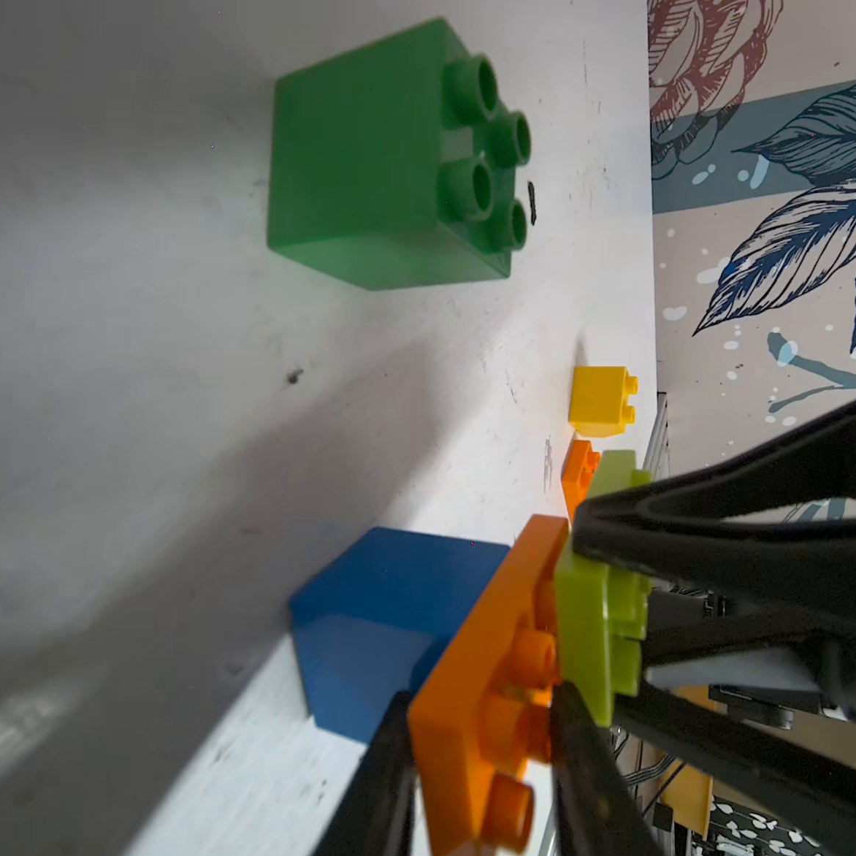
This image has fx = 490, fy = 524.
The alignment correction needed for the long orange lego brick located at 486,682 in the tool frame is 1 mm to the right and 21 mm up.
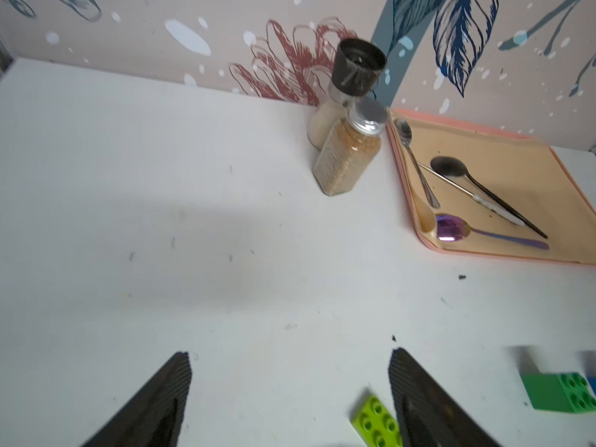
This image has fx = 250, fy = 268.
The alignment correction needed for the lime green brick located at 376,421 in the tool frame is 80 mm to the right and 167 mm down.
